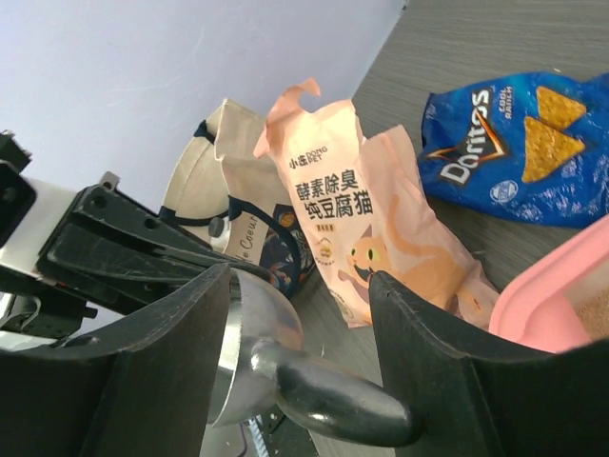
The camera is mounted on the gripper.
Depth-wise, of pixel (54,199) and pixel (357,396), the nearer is pixel (357,396).
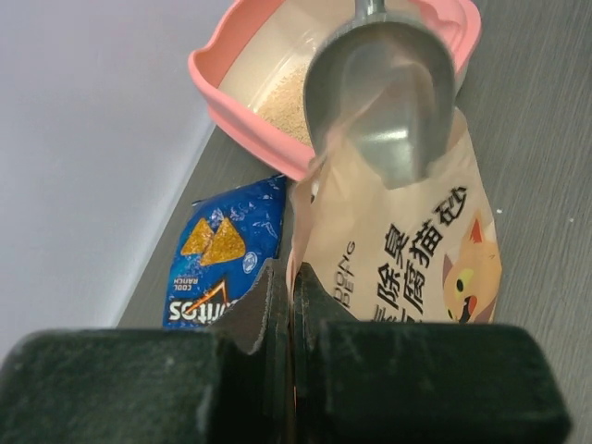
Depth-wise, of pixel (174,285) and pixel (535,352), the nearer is pixel (535,352).
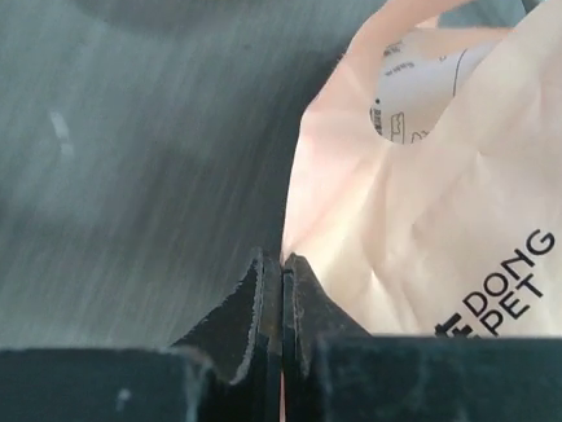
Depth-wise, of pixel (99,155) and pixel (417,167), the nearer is pixel (417,167).
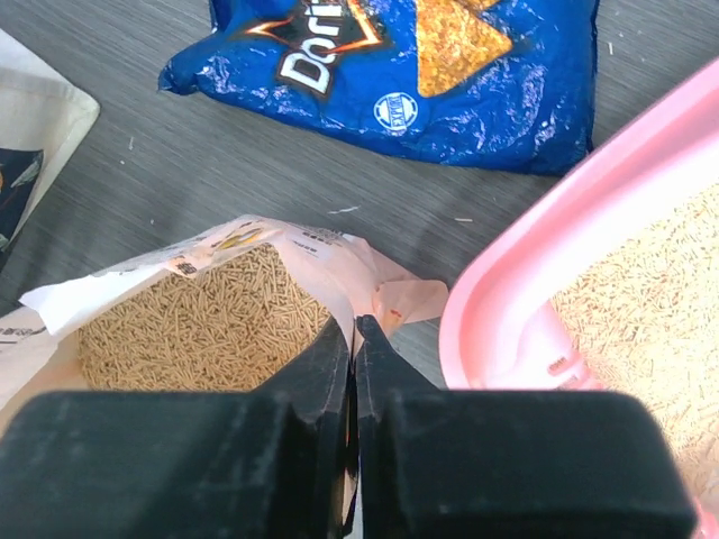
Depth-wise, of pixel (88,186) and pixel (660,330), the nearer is pixel (660,330).
